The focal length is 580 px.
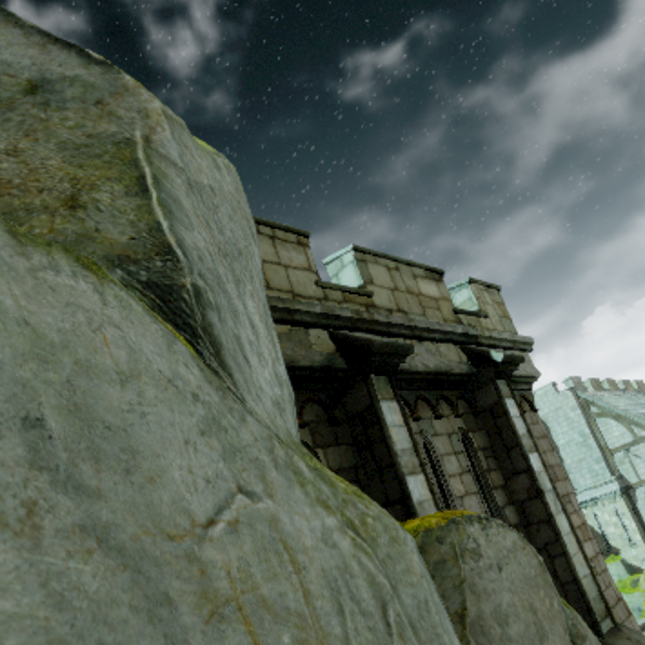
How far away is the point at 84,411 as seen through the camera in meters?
1.48

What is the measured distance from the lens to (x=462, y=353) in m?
9.27

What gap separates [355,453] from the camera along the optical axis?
22.2 ft

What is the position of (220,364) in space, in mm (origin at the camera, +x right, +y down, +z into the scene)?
(-390, 169, 2337)

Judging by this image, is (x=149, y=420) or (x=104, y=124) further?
(x=104, y=124)

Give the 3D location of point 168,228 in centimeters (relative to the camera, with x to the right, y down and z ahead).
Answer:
(-64, -39, 254)

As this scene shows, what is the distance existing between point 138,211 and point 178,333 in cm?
65

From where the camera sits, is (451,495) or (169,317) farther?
(451,495)

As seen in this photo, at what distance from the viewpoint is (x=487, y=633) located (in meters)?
4.17

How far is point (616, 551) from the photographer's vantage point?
111ft

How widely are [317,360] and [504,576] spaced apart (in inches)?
123

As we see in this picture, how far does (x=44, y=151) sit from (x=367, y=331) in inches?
206

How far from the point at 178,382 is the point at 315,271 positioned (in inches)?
232

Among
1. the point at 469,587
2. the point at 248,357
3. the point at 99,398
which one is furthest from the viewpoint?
the point at 469,587

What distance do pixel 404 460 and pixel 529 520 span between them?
3.04 m

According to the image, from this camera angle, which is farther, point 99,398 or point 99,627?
point 99,398

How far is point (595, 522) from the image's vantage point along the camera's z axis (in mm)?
34946

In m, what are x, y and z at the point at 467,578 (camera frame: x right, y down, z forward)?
(1.14, 1.99, 4.35)

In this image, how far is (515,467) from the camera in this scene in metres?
8.51

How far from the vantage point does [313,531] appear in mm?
2074

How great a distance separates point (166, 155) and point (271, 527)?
220 cm

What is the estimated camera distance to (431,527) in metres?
4.59

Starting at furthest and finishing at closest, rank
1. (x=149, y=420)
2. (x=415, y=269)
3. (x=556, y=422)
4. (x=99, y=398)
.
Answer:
(x=556, y=422) > (x=415, y=269) > (x=149, y=420) > (x=99, y=398)
